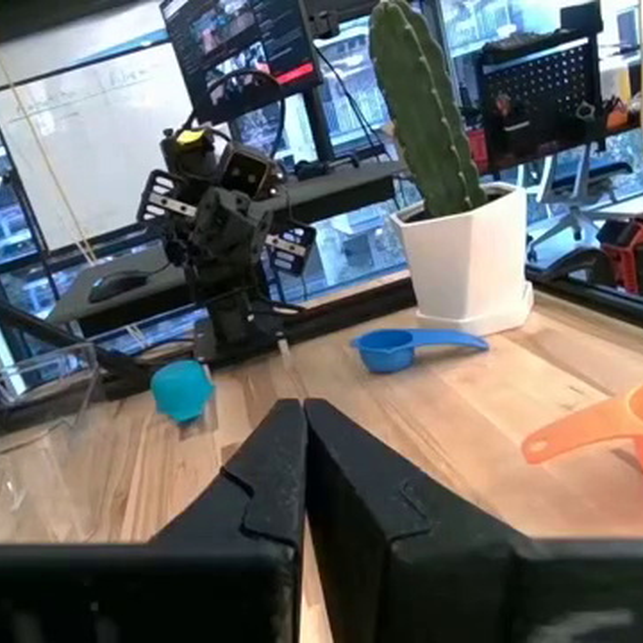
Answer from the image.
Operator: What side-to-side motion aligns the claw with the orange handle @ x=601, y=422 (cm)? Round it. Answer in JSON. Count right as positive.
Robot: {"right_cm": 20}
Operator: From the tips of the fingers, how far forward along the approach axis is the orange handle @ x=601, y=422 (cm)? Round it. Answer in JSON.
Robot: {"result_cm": 21}
